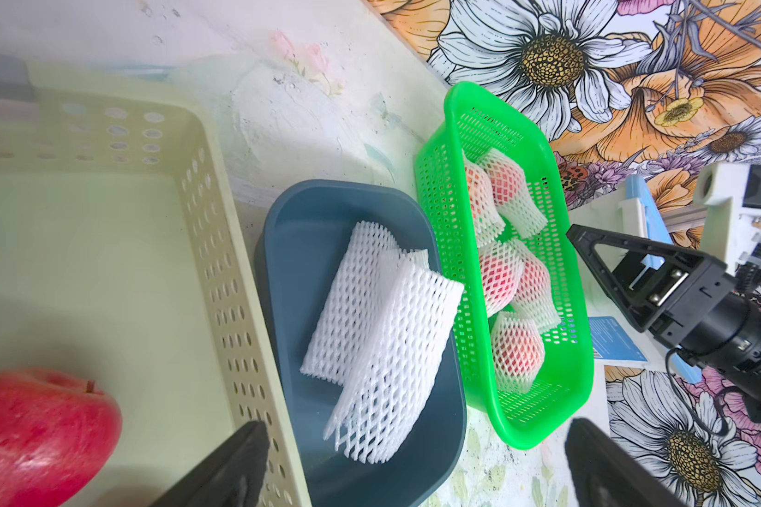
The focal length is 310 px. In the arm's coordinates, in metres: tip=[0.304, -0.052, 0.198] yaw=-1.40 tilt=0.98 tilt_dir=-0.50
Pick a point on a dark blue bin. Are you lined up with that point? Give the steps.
Dark blue bin: at (364, 496)
Spot straight below the gripper: (287, 396)
Error right in the picture ≈ 0.089 m
Error up in the picture ≈ -0.086 m
Picture right, in the arm's axes = (cos(yaw), sin(yaw)) = (cos(-1.40), sin(-1.40)) = (0.170, -0.985)
Picture up, in the arm's axes = (-sin(yaw), cos(yaw)) = (0.985, 0.170)
Move = error right × picture right + error up × picture up = 0.089 × (0.170, -0.985) + (-0.086) × (0.985, 0.170) = (-0.070, -0.102) m
Goal = tip + move = (0.304, -0.052) + (-0.070, -0.102) = (0.234, -0.154) m
Length of the move = √((-0.070)² + (-0.102)²) = 0.124 m
Lined up (within 0.02 m)? 0.124 ≥ 0.02, so no
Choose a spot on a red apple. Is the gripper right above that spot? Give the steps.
Red apple: at (53, 419)
Spot straight below the gripper: (287, 396)
Error right in the picture ≈ -0.090 m
Error up in the picture ≈ -0.004 m
Picture right, in the arm's axes = (cos(yaw), sin(yaw)) = (cos(-1.40), sin(-1.40)) = (0.170, -0.985)
Picture up, in the arm's axes = (-sin(yaw), cos(yaw)) = (0.985, 0.170)
Move = error right × picture right + error up × picture up = -0.090 × (0.170, -0.985) + (-0.004) × (0.985, 0.170) = (-0.019, 0.088) m
Goal = tip + move = (0.304, -0.052) + (-0.019, 0.088) = (0.285, 0.036) m
Length of the move = √((-0.019)² + 0.088²) = 0.090 m
Lined up (within 0.02 m)? 0.090 ≥ 0.02, so no
